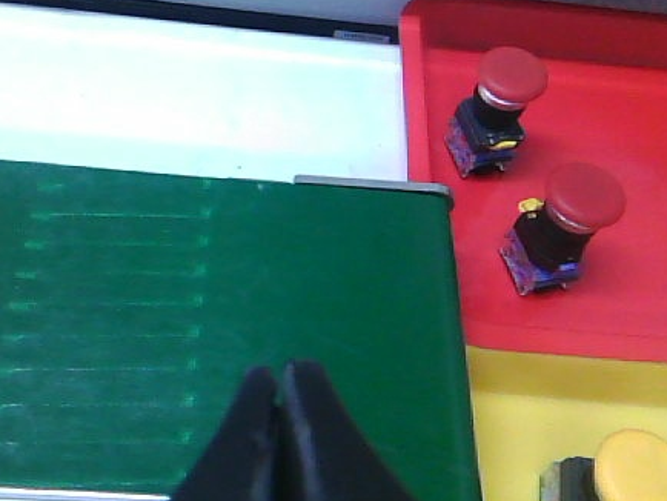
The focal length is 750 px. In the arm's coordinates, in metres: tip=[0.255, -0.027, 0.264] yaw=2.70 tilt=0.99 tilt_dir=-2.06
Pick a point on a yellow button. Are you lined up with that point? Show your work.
Yellow button: at (643, 480)
Going straight down, the gripper lands: below the picture
Offset right in the picture ≈ 0.146 m
Offset up in the picture ≈ 0.049 m
Picture right, in the arm's axes = (cos(yaw), sin(yaw)) = (cos(2.70), sin(2.70)) = (-0.904, 0.427)
Picture up, in the arm's axes = (-sin(yaw), cos(yaw)) = (-0.427, -0.904)
Move = offset right × picture right + offset up × picture up = 0.146 × (-0.904, 0.427) + 0.049 × (-0.427, -0.904) = (-0.153, 0.018) m
New position = tip + move = (0.255, -0.027) + (-0.153, 0.018) = (0.102, -0.009) m
Length of the move = √((-0.153)² + 0.018²) = 0.154 m
Lined up (within 0.02 m)? 0.154 ≥ 0.02, so no
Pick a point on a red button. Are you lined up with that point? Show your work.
Red button: at (514, 74)
Going straight down, the gripper lands: below the picture
Offset right in the picture ≈ 0.133 m
Offset up in the picture ≈ 0.259 m
Picture right, in the arm's axes = (cos(yaw), sin(yaw)) = (cos(2.70), sin(2.70)) = (-0.904, 0.427)
Picture up, in the arm's axes = (-sin(yaw), cos(yaw)) = (-0.427, -0.904)
Move = offset right × picture right + offset up × picture up = 0.133 × (-0.904, 0.427) + 0.259 × (-0.427, -0.904) = (-0.231, -0.177) m
New position = tip + move = (0.255, -0.027) + (-0.231, -0.177) = (0.024, -0.204) m
Length of the move = √((-0.231)² + (-0.177)²) = 0.291 m
Lined up (within 0.02 m)? 0.291 ≥ 0.02, so no
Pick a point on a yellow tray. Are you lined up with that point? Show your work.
Yellow tray: at (544, 408)
Going straight down, the gripper lands: below the picture
Offset right in the picture ≈ 0.143 m
Offset up in the picture ≈ 0.106 m
Picture right, in the arm's axes = (cos(yaw), sin(yaw)) = (cos(2.70), sin(2.70)) = (-0.904, 0.427)
Picture up, in the arm's axes = (-sin(yaw), cos(yaw)) = (-0.427, -0.904)
Move = offset right × picture right + offset up × picture up = 0.143 × (-0.904, 0.427) + 0.106 × (-0.427, -0.904) = (-0.175, -0.035) m
New position = tip + move = (0.255, -0.027) + (-0.175, -0.035) = (0.080, -0.062) m
Length of the move = √((-0.175)² + (-0.035)²) = 0.178 m
Lined up (within 0.02 m)? 0.178 ≥ 0.02, so no
